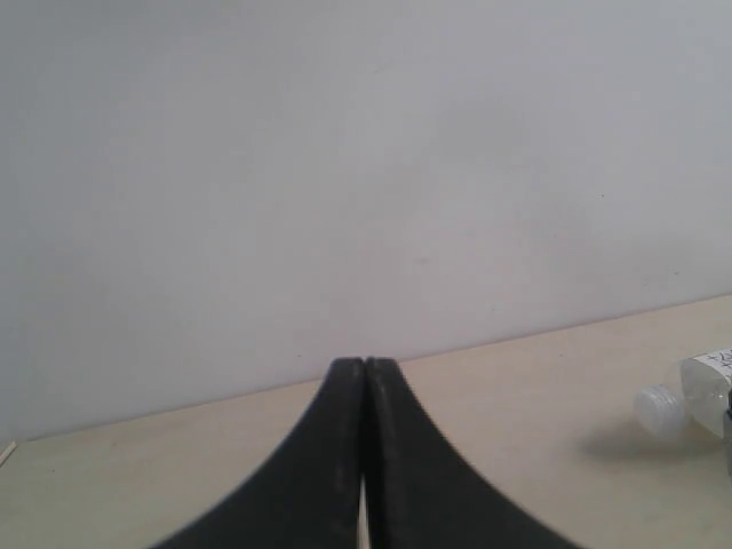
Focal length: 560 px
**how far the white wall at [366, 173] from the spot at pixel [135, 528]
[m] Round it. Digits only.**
0.42

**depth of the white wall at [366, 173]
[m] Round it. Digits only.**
0.65

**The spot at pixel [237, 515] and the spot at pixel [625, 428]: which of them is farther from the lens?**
spot at pixel [625, 428]

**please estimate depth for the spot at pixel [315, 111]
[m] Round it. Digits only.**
0.62

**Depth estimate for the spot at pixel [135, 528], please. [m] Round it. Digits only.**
0.49

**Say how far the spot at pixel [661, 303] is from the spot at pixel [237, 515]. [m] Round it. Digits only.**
0.81

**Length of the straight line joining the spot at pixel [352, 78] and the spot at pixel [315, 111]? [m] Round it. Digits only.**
0.05

